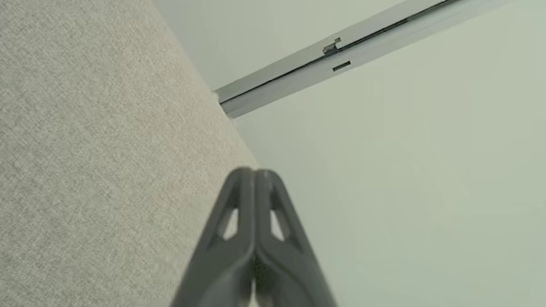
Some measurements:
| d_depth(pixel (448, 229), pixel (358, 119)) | 15 cm |
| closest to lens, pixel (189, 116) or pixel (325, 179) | pixel (189, 116) |
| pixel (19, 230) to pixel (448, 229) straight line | 102 cm |
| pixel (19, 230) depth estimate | 19 cm |
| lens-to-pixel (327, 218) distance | 105 cm |
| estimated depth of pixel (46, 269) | 20 cm |
